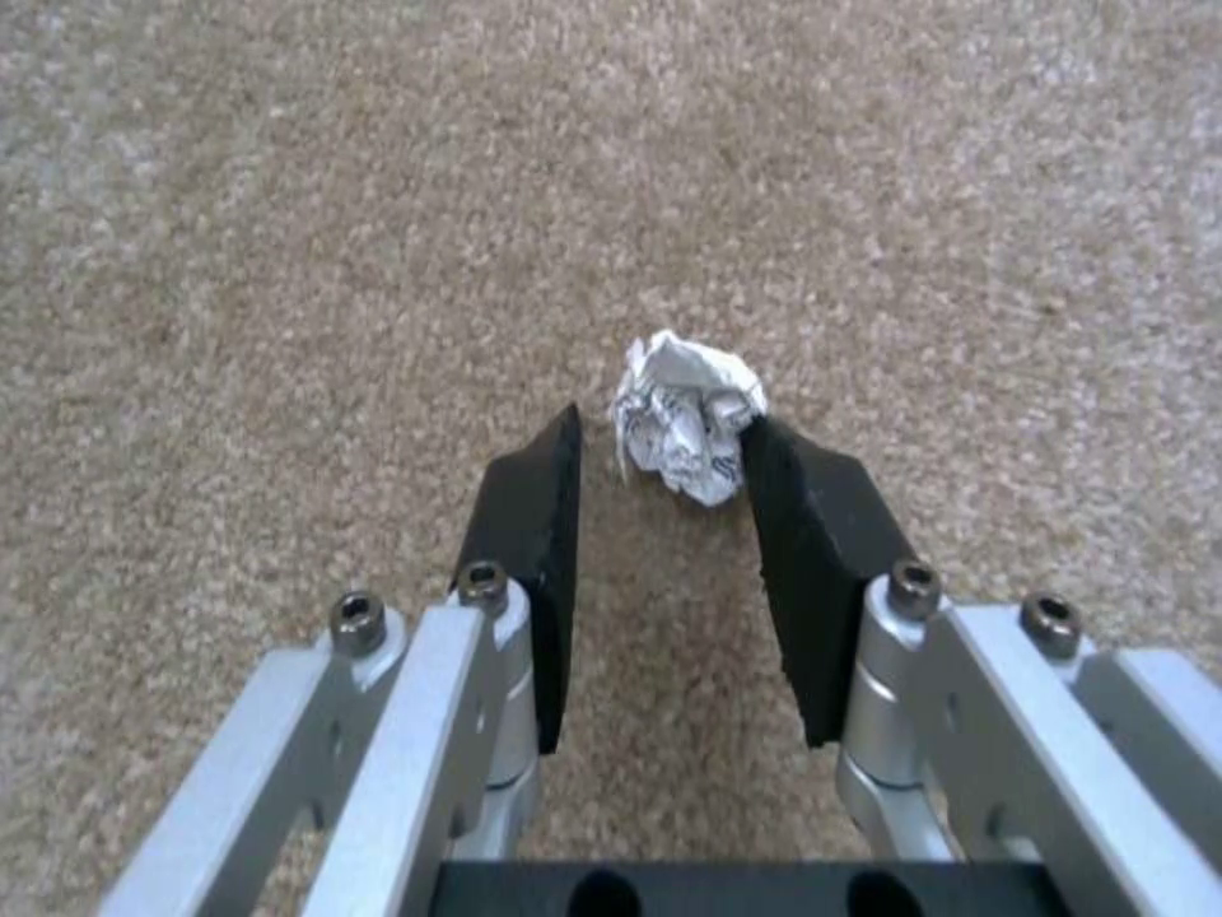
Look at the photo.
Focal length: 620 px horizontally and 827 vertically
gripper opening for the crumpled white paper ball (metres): 0.03
